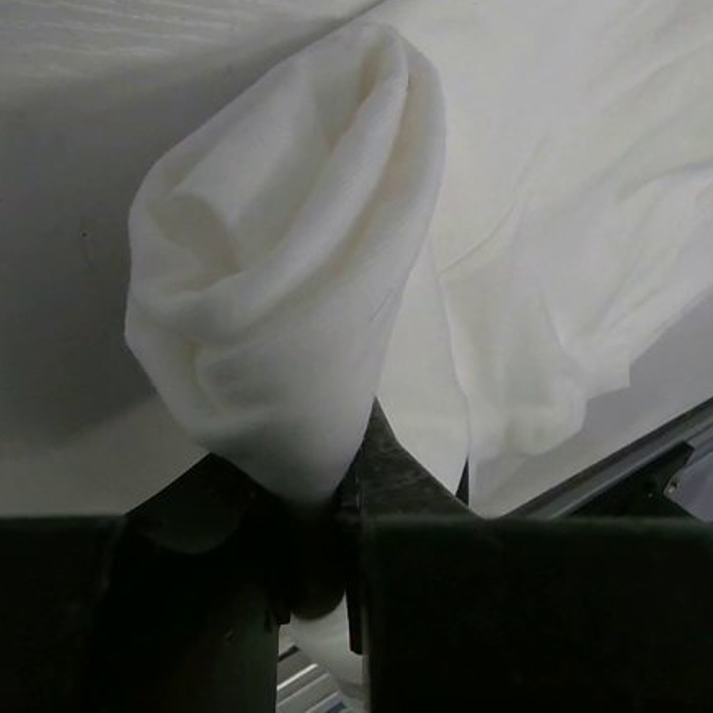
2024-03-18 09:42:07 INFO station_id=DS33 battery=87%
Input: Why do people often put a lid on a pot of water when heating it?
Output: A lid traps heat and steam, so the water boils sooner.
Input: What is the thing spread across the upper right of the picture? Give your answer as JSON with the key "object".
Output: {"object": "white fabric"}
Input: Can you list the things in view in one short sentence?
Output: A bunched white cloth, a dark gripper, a pale surface and some metal framing at the edges are in view.
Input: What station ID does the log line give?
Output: The station ID is DS33.
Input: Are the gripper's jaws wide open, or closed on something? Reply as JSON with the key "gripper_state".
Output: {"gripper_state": "closed on something"}
Input: What's the fingertip-to-target distance if the target is the spot @ (295,289), in millimeters?
Output: Approx. 55 millimetres
